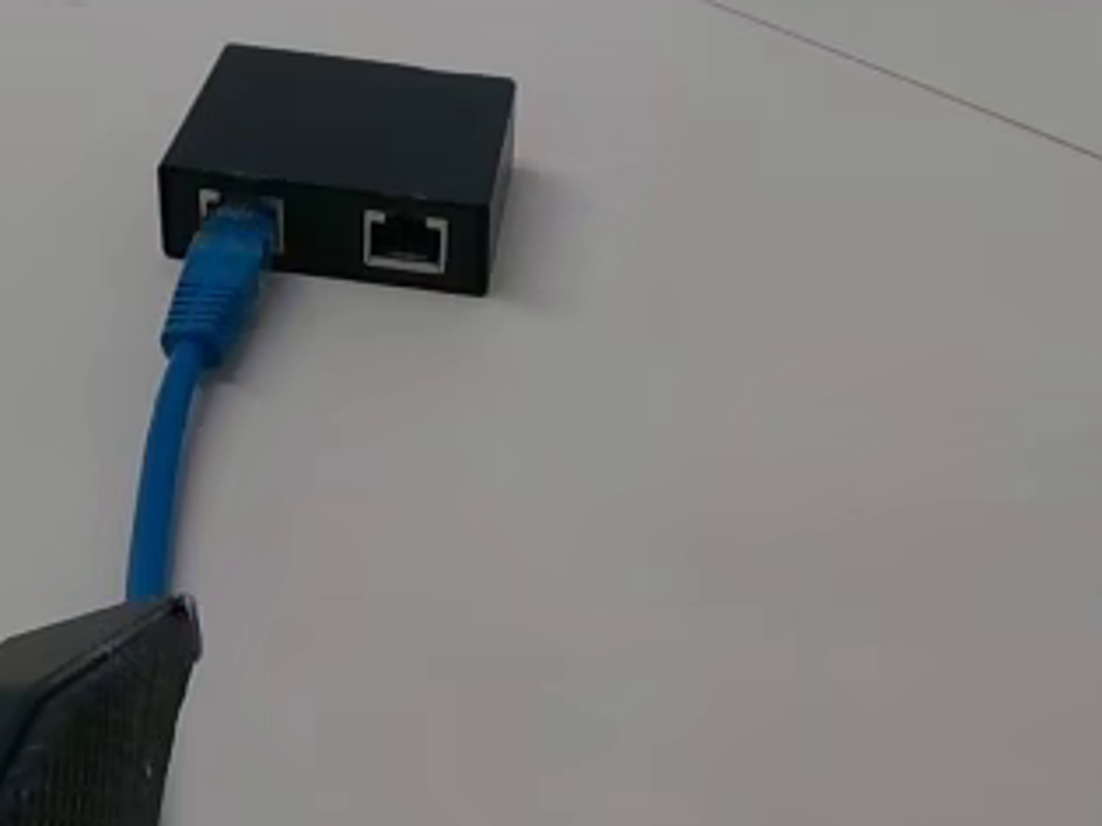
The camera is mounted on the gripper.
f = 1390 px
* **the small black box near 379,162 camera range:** 22.8 cm
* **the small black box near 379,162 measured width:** 5.5 cm
